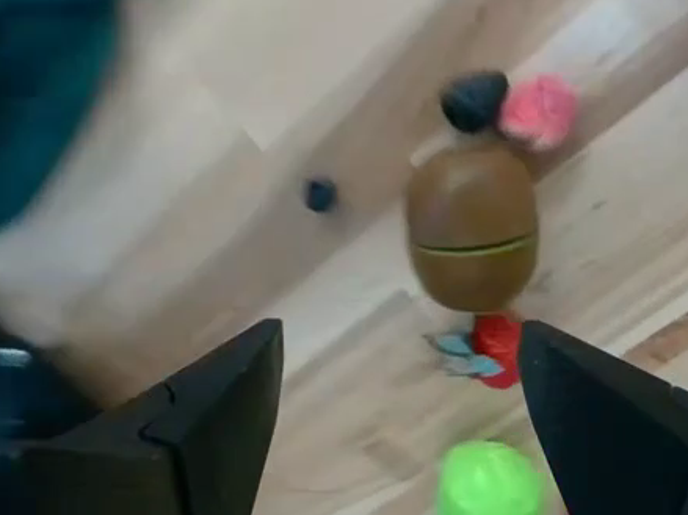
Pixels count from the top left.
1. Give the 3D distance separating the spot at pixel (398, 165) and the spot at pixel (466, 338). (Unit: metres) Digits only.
0.083
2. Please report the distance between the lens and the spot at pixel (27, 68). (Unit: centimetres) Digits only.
23.0
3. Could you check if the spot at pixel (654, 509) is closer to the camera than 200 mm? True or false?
true
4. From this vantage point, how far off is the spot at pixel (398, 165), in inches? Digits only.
8.8
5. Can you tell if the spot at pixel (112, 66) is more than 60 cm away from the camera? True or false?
false
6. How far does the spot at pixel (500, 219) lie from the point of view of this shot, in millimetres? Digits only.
181
